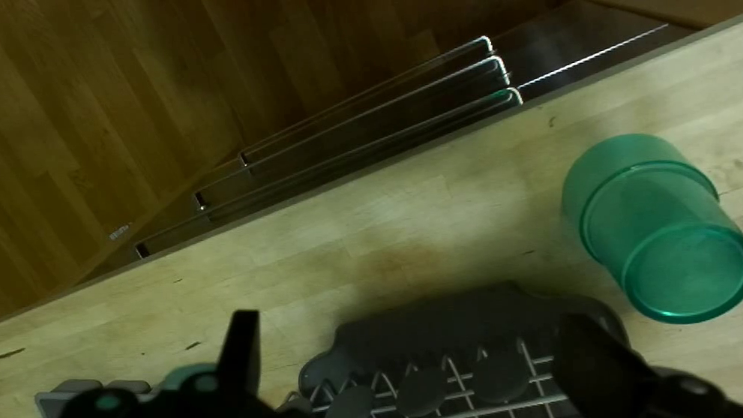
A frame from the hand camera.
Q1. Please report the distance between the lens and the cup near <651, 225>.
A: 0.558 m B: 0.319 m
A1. B: 0.319 m

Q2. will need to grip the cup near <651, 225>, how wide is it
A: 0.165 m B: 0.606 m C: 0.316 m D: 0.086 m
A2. D: 0.086 m

